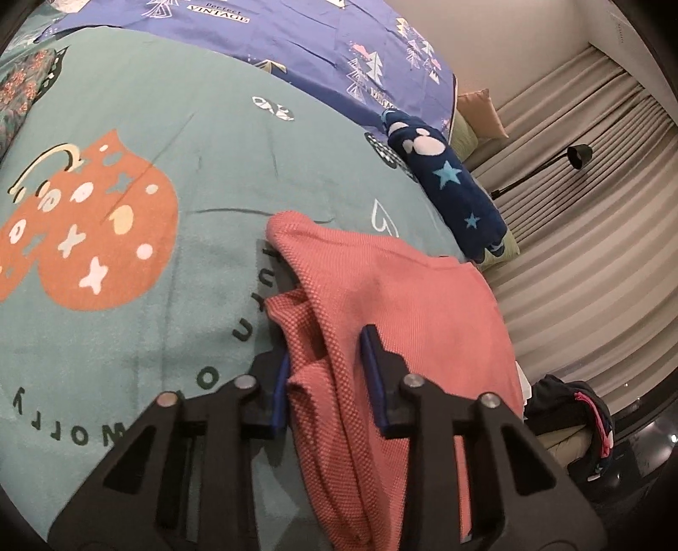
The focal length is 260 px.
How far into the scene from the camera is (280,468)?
3.28 inches

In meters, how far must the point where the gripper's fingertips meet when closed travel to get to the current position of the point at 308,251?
0.044

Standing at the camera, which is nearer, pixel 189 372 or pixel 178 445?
pixel 178 445

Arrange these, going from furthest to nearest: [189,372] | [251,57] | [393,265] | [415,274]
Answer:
[251,57], [415,274], [393,265], [189,372]

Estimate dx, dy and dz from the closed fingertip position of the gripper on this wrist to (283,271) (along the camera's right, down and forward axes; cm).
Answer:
(-2.3, -3.3, 0.4)

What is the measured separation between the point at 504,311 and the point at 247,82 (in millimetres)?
1521

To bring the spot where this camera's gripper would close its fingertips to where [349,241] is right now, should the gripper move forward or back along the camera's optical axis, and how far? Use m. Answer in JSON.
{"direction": "forward", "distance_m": 0.037}

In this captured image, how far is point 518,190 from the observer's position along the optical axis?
1.175 m

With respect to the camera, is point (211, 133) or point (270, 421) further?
point (211, 133)

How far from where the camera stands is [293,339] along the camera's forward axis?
4.07 inches

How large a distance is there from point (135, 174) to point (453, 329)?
261 mm

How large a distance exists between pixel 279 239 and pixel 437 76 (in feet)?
4.394

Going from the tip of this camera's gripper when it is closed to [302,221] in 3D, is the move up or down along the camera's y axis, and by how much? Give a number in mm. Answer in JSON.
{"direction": "up", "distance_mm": 61}

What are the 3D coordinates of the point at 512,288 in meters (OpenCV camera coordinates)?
(1.029, 0.109, 1.177)

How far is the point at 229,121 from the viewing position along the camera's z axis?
17.2cm

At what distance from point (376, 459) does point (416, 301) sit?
12.7 cm

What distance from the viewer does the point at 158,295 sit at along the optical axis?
0.092 m

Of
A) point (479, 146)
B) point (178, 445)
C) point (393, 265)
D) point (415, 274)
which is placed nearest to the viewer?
point (178, 445)

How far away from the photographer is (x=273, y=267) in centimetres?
13.2

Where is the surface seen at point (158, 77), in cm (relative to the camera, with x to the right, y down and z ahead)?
(-16.3, -18.4, 15.9)

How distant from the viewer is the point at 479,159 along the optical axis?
136.8cm

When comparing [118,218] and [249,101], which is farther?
[249,101]

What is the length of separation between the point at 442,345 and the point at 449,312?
0.171 ft

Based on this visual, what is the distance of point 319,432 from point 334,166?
0.720ft

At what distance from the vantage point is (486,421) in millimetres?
55

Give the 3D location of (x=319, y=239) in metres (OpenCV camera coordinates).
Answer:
(-0.005, -0.016, 0.144)

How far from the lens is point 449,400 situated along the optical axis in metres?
0.067
